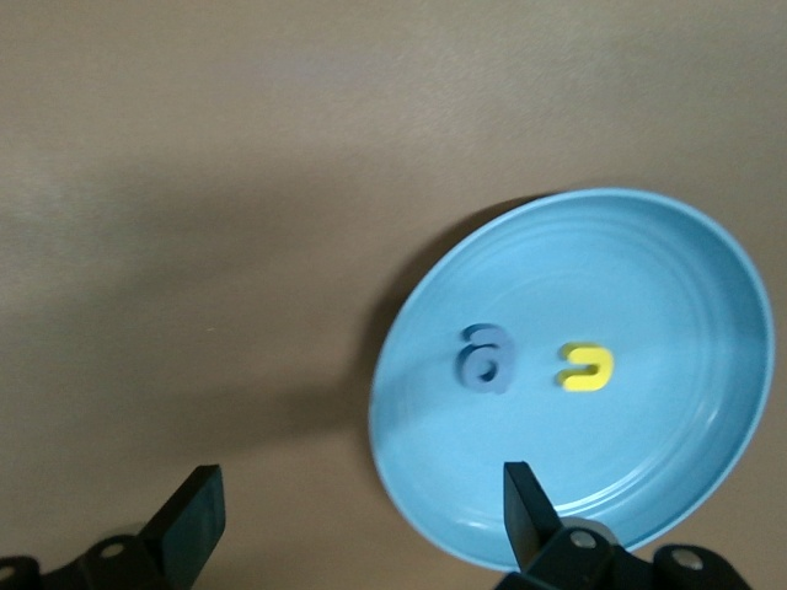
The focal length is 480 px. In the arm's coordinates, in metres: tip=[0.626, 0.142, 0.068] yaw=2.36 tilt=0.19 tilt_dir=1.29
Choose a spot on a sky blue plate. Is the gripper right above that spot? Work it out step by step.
Sky blue plate: pixel (689, 284)
Spot straight below the gripper: (359, 380)
Error right in the image ≈ 0.162 m
Error up in the image ≈ 0.044 m
Image right, in the arm's axes = (cos(yaw), sin(yaw)) = (cos(2.36), sin(2.36)) = (-0.710, 0.704)
Image up, in the arm's axes = (-sin(yaw), cos(yaw)) = (-0.704, -0.710)
Move = error right × image right + error up × image up = 0.162 × (-0.710, 0.704) + 0.044 × (-0.704, -0.710) = (-0.146, 0.083) m
Target = tip + move = (0.626, 0.142) + (-0.146, 0.083) = (0.480, 0.225) m
Distance to move = √((-0.146)² + 0.083²) = 0.168 m
Lined up (within 0.02 m)? 0.168 ≥ 0.02, so no
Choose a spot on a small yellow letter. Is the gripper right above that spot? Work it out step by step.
Small yellow letter: pixel (585, 368)
Spot straight below the gripper: (359, 380)
Error right in the image ≈ 0.113 m
Error up in the image ≈ 0.002 m
Image right, in the arm's axes = (cos(yaw), sin(yaw)) = (cos(2.36), sin(2.36)) = (-0.710, 0.704)
Image up, in the arm's axes = (-sin(yaw), cos(yaw)) = (-0.704, -0.710)
Move = error right × image right + error up × image up = 0.113 × (-0.710, 0.704) + 0.002 × (-0.704, -0.710) = (-0.082, 0.078) m
Target = tip + move = (0.626, 0.142) + (-0.082, 0.078) = (0.544, 0.220) m
Distance to move = √((-0.082)² + 0.078²) = 0.113 m
Lined up (within 0.02 m)? 0.113 ≥ 0.02, so no
